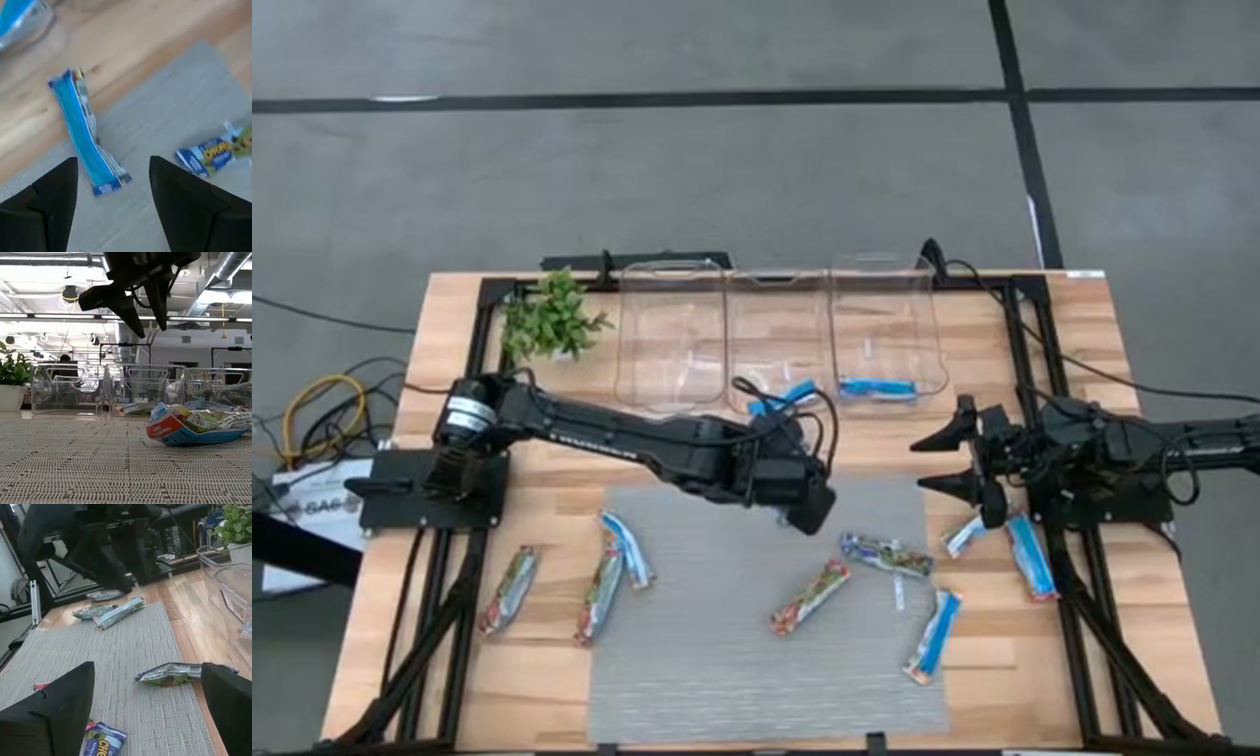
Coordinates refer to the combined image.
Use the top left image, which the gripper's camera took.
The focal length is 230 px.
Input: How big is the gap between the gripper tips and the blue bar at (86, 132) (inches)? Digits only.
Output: 4.6
